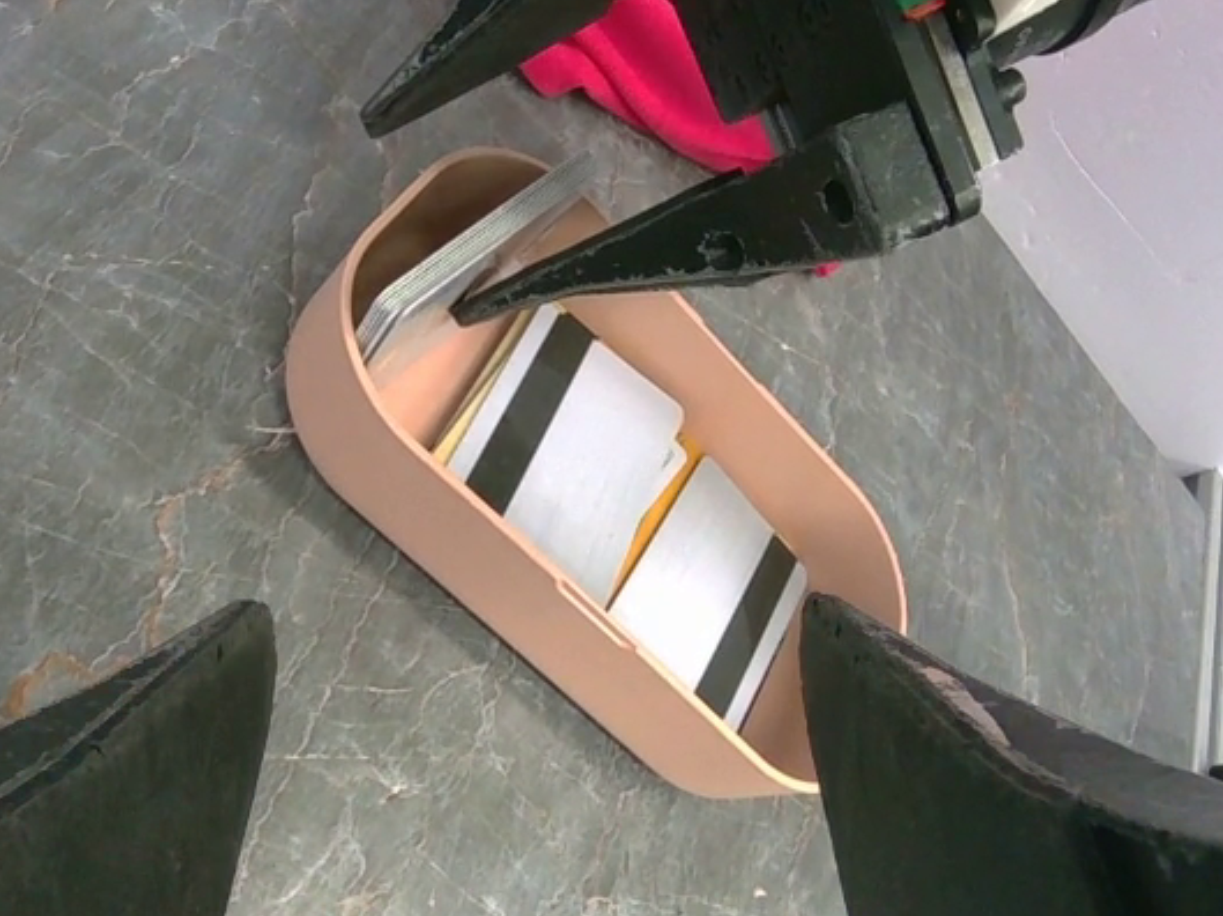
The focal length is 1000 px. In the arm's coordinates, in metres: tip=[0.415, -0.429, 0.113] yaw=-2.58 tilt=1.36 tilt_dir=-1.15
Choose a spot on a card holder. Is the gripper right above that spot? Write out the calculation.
Card holder: at (368, 426)
Spot straight below the gripper: (293, 731)
Offset right in the image ≈ -0.005 m, after correcting for the viewing angle (in raw pixels, the point is right of the landing spot)
Offset up in the image ≈ 0.058 m
Image right, in the arm's axes = (cos(yaw), sin(yaw)) = (cos(-2.58), sin(-2.58)) = (-0.846, -0.533)
Image up, in the arm's axes = (-sin(yaw), cos(yaw)) = (0.533, -0.846)
Move = offset right × image right + offset up × image up = -0.005 × (-0.846, -0.533) + 0.058 × (0.533, -0.846) = (0.035, -0.046) m
New position = tip + move = (0.415, -0.429) + (0.035, -0.046) = (0.450, -0.475) m
Length of the move = √(0.035² + (-0.046)²) = 0.058 m
Lined up (within 0.02 m)? 0.058 ≥ 0.02, so no
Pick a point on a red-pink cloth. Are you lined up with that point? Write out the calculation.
Red-pink cloth: at (627, 61)
Spot straight below the gripper: (293, 731)
Offset right in the image ≈ 0.083 m
Offset up in the image ≈ 0.230 m
Image right, in the arm's axes = (cos(yaw), sin(yaw)) = (cos(-2.58), sin(-2.58)) = (-0.846, -0.533)
Image up, in the arm's axes = (-sin(yaw), cos(yaw)) = (0.533, -0.846)
Move = offset right × image right + offset up × image up = 0.083 × (-0.846, -0.533) + 0.230 × (0.533, -0.846) = (0.052, -0.239) m
New position = tip + move = (0.415, -0.429) + (0.052, -0.239) = (0.467, -0.668) m
Length of the move = √(0.052² + (-0.239)²) = 0.245 m
Lined up (within 0.02 m)? 0.245 ≥ 0.02, so no
